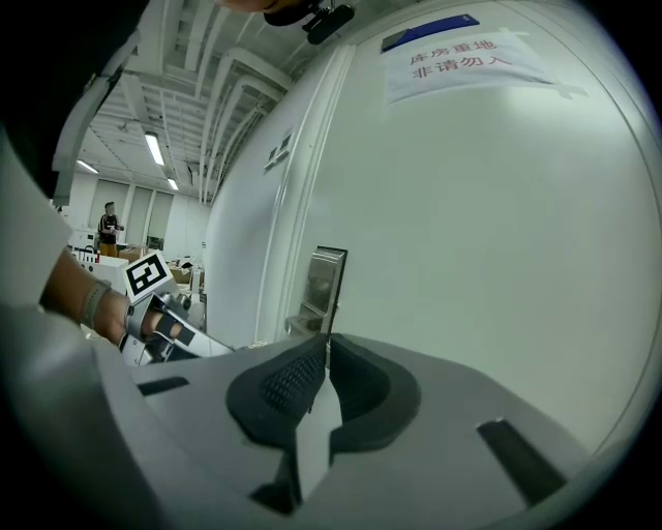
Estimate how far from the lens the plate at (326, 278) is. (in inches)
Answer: It's 10.1 inches away.
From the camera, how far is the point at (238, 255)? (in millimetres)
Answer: Depth: 723 millimetres.
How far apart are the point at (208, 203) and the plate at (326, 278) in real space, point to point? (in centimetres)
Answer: Best guess: 478.0 centimetres.
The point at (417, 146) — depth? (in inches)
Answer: Looks like 7.2 inches.
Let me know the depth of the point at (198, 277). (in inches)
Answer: Its depth is about 80.3 inches.
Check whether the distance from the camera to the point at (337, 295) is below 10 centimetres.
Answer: no
